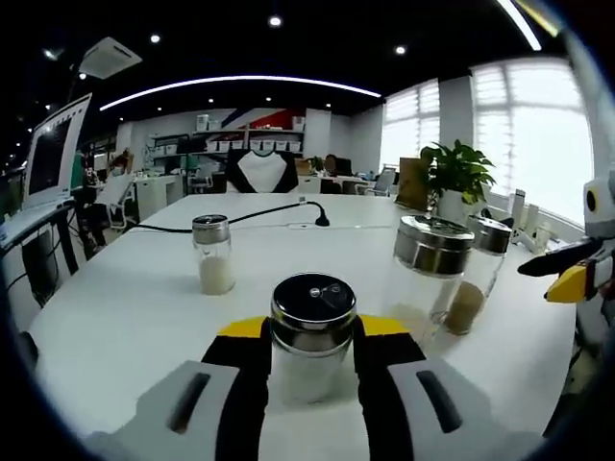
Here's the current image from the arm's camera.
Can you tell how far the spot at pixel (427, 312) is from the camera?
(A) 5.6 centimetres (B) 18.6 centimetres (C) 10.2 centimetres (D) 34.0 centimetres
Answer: (C)
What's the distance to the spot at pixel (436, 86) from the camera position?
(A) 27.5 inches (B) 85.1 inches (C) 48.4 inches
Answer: (B)
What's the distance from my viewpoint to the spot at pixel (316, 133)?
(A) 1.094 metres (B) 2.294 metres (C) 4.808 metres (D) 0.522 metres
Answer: (C)
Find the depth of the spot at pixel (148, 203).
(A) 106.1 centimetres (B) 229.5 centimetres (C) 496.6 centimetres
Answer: (B)
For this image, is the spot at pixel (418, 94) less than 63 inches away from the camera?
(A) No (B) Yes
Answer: (A)
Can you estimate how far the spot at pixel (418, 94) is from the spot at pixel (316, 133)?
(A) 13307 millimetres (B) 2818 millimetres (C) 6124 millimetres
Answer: (B)
